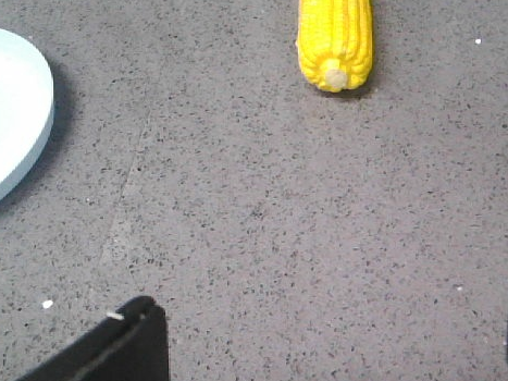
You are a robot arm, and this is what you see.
The remaining forward travel before the fingers are even with the plate seen at column 19, row 72 is 11.0 inches.
Measured from the fingertips, the corn seen at column 335, row 28 is 10.2 inches away.
Measured in the wrist cam image, the plate seen at column 19, row 72's vertical distance from the end effector's aim line is 0.5 inches up.
The plate seen at column 19, row 72 is positioned to the gripper's left.
